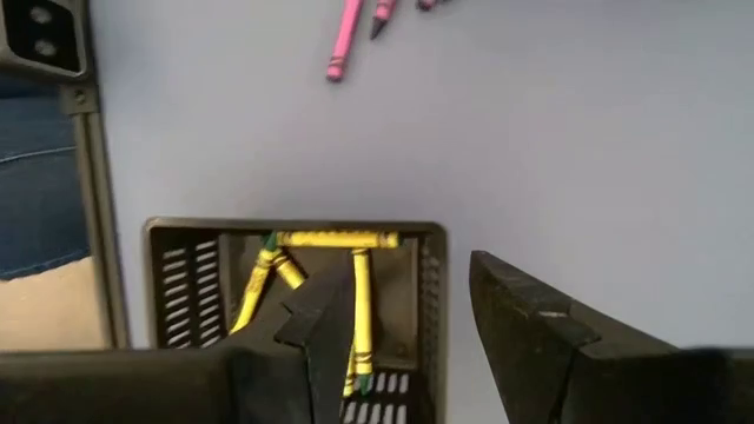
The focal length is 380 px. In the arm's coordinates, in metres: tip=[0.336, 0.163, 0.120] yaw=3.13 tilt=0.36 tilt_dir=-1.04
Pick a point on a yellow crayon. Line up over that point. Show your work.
Yellow crayon: at (297, 239)
Going straight down, the gripper lands at: (427, 240)
Gap right in the image ≈ -0.077 m
Gap up in the image ≈ -0.005 m
Image right, in the arm's axes = (cos(yaw), sin(yaw)) = (cos(3.13), sin(3.13)) = (-1.000, 0.012)
Image up, in the arm's axes = (-sin(yaw), cos(yaw)) = (-0.012, -1.000)
Move = gap right × image right + gap up × image up = -0.077 × (-1.000, 0.012) + (-0.005) × (-0.012, -1.000) = (0.077, 0.004) m
New position = tip + move = (0.336, 0.163) + (0.077, 0.004) = (0.413, 0.167) m
Distance to move = √(0.077² + 0.004²) = 0.077 m
Already lined up (within 0.02 m)? 0.077 ≥ 0.02, so no
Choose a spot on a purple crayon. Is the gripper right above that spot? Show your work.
Purple crayon: at (381, 22)
Going straight down, the gripper lands at: (427, 240)
Gap right in the image ≈ -0.029 m
Gap up in the image ≈ 0.118 m
Image right, in the arm's axes = (cos(yaw), sin(yaw)) = (cos(3.13), sin(3.13)) = (-1.000, 0.012)
Image up, in the arm's axes = (-sin(yaw), cos(yaw)) = (-0.012, -1.000)
Move = gap right × image right + gap up × image up = -0.029 × (-1.000, 0.012) + 0.118 × (-0.012, -1.000) = (0.028, -0.118) m
New position = tip + move = (0.336, 0.163) + (0.028, -0.118) = (0.364, 0.045) m
Distance to move = √(0.028² + (-0.118)²) = 0.121 m
Lined up (within 0.02 m)? 0.121 ≥ 0.02, so no
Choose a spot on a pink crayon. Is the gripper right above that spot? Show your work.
Pink crayon: at (336, 70)
Going straight down, the gripper lands at: (427, 240)
Gap right in the image ≈ -0.055 m
Gap up in the image ≈ 0.092 m
Image right, in the arm's axes = (cos(yaw), sin(yaw)) = (cos(3.13), sin(3.13)) = (-1.000, 0.012)
Image up, in the arm's axes = (-sin(yaw), cos(yaw)) = (-0.012, -1.000)
Move = gap right × image right + gap up × image up = -0.055 × (-1.000, 0.012) + 0.092 × (-0.012, -1.000) = (0.054, -0.093) m
New position = tip + move = (0.336, 0.163) + (0.054, -0.093) = (0.390, 0.070) m
Distance to move = √(0.054² + (-0.093)²) = 0.108 m
Lined up (within 0.02 m)? 0.108 ≥ 0.02, so no
